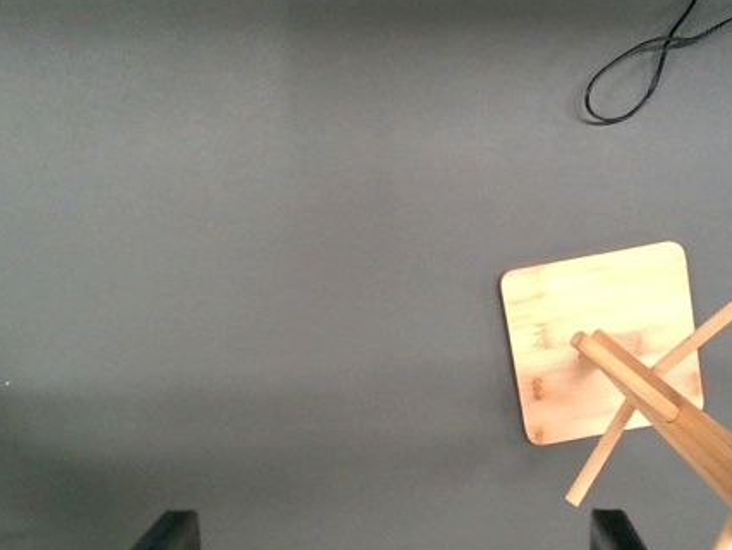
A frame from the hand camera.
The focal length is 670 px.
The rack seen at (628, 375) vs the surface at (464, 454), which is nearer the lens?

the rack seen at (628, 375)

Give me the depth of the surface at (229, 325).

0.606 m

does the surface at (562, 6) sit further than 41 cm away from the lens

yes

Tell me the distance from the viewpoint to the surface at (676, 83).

0.546 m

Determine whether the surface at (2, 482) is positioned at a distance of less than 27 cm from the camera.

no

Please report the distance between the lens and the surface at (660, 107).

0.549 m

